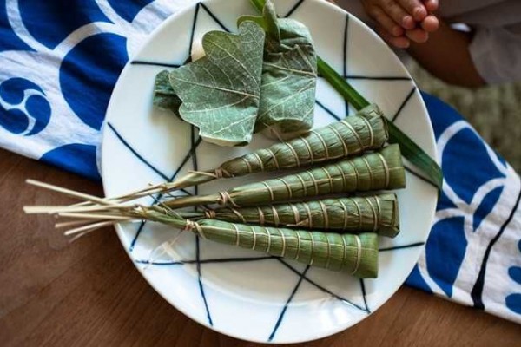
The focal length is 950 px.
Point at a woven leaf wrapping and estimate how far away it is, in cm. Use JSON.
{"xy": [313, 181], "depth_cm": 73.4}
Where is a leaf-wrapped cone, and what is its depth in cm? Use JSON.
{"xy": [300, 150], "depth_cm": 73.3}
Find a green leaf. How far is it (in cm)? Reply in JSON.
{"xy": [223, 85], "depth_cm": 72.5}
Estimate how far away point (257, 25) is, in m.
0.722
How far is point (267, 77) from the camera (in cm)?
74.0
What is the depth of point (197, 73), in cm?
72.2
